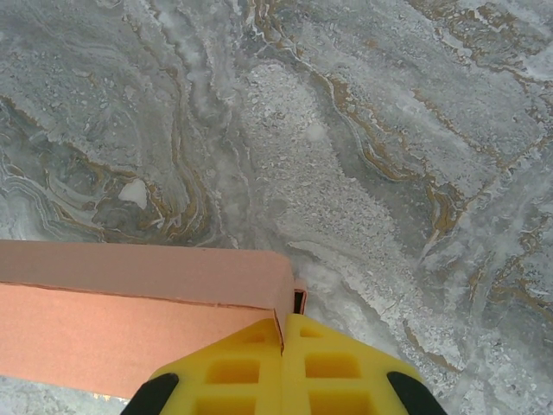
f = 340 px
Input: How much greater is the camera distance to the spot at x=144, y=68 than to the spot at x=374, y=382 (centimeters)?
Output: 18.4
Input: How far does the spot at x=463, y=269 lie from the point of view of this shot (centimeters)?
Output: 19.7
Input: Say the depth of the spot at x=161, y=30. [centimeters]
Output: 24.9
